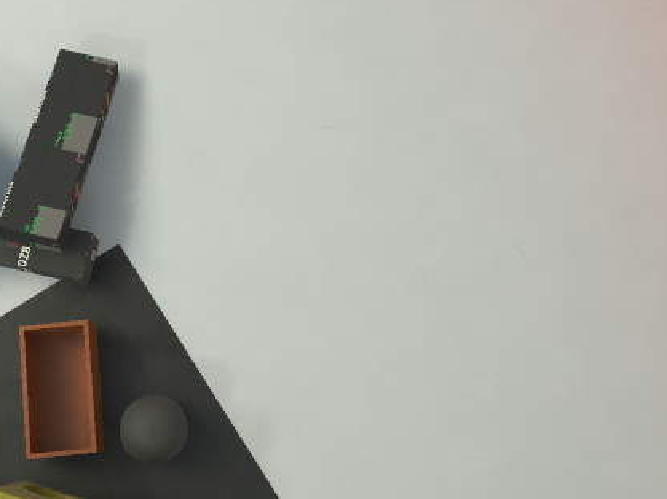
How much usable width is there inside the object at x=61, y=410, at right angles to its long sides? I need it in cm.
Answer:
about 5.0 cm
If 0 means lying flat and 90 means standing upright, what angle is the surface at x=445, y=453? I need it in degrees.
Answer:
about 0 deg
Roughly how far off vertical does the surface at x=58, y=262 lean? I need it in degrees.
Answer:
about 90 deg
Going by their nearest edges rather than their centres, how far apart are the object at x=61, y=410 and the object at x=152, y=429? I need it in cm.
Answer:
about 1.8 cm
